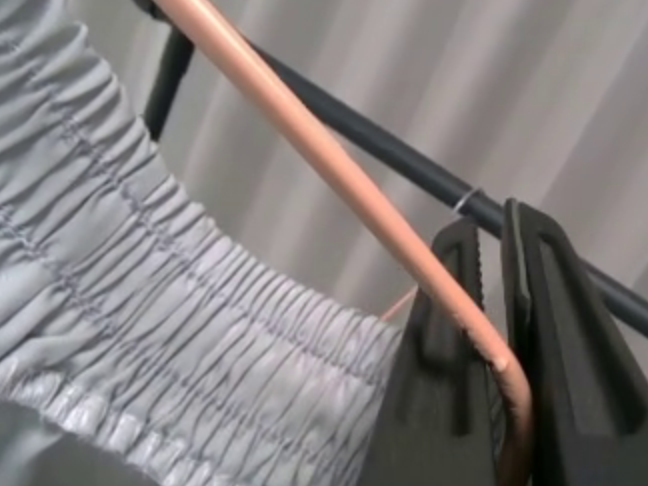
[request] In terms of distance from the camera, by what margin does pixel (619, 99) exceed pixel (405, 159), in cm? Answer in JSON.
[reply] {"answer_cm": 41.8}
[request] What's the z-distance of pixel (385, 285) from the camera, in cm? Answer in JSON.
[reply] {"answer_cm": 125.2}
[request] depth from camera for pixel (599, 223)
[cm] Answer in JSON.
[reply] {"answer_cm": 101.8}
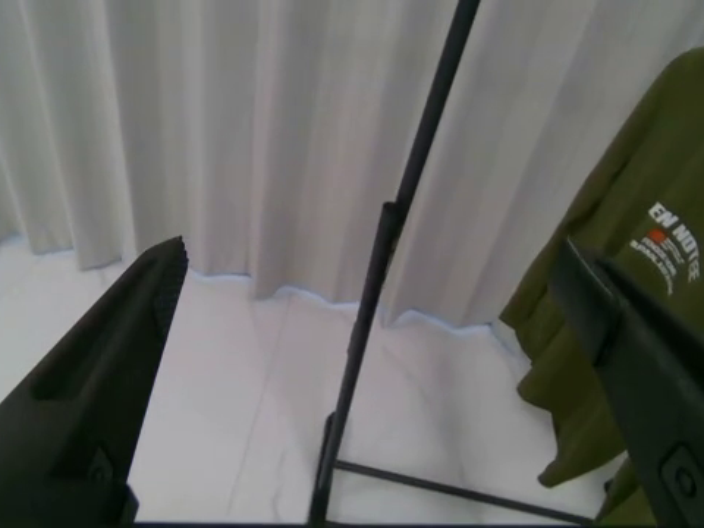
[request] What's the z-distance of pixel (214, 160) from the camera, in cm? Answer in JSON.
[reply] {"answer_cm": 128.2}
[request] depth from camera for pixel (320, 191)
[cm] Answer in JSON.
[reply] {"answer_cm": 134.1}
